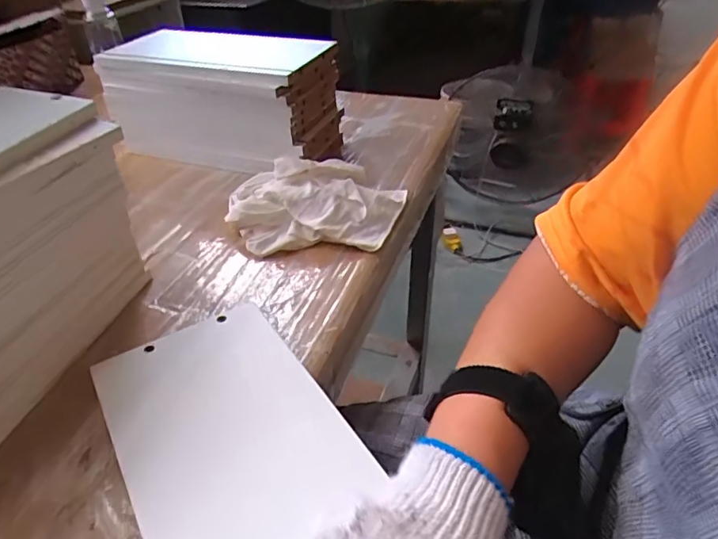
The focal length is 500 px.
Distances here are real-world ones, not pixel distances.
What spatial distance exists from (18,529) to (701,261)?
15.90 inches

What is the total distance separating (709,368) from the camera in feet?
0.649

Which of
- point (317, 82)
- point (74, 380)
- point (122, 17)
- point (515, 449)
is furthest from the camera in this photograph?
point (122, 17)

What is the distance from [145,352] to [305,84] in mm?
400

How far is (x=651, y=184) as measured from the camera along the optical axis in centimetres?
27.6

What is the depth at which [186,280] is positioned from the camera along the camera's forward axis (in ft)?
1.674

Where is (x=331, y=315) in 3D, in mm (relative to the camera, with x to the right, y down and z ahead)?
(-26, 42, 461)

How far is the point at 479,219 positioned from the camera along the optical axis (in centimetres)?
200.6

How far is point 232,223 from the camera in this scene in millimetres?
564

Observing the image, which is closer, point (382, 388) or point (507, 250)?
point (382, 388)

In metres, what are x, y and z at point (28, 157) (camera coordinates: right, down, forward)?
(-0.231, -0.078, 0.339)

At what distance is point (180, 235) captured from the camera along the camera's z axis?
0.578 metres

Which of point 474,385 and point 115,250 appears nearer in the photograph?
point 474,385

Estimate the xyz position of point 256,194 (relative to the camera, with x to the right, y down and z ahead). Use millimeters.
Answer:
(-118, -86, 572)

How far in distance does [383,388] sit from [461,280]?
40.06 inches

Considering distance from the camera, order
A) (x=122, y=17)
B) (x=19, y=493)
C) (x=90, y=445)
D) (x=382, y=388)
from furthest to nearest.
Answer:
(x=122, y=17), (x=382, y=388), (x=90, y=445), (x=19, y=493)

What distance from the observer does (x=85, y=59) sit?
3.840 ft

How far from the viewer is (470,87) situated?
2068 mm

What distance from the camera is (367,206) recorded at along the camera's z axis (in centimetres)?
57.3

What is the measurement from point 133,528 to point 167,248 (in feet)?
1.057

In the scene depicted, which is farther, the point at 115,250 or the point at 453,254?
the point at 453,254

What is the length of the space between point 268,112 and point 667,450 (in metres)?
0.541

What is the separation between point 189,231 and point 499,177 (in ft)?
6.193
